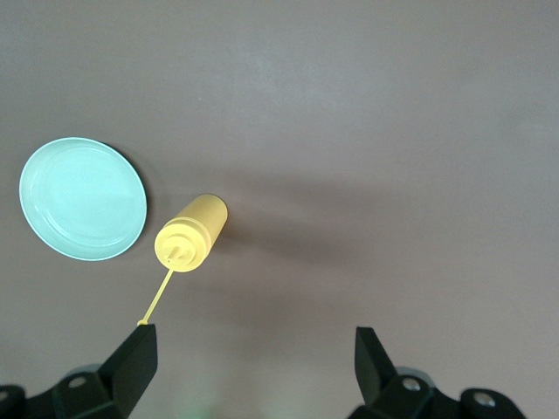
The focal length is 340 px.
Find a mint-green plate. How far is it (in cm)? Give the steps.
Location: (82, 194)
Opposite edges: (36, 151), (130, 246)
Apparent size = √((130 − 36)² + (246 − 151)²) = 134 px
True size ≈ 20.0 cm
Distance from the camera = focal length × true size ÷ apparent size = 340 × 20.0 ÷ 134 = 50.7 cm
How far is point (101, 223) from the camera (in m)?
0.558
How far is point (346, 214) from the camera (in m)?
0.557
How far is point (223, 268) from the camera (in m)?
0.583
